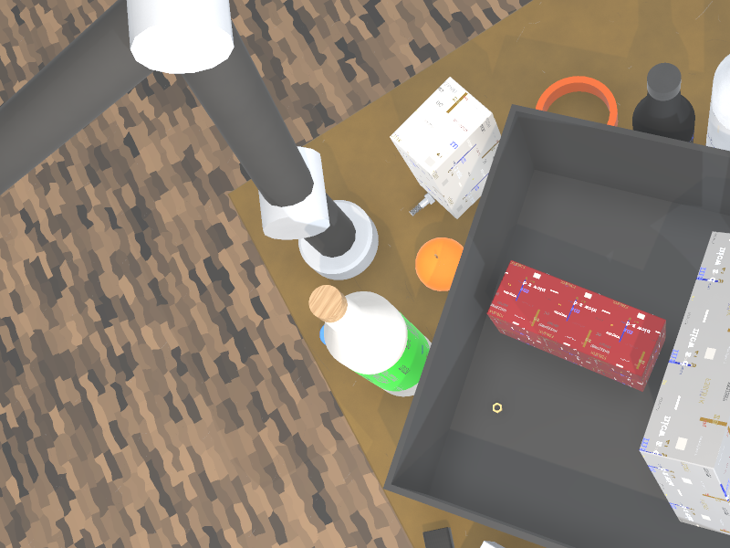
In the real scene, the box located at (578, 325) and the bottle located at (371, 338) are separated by 21.7 cm, point to point.
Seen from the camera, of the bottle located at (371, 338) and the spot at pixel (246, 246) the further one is the spot at pixel (246, 246).
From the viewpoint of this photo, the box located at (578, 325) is 102.8 cm away.
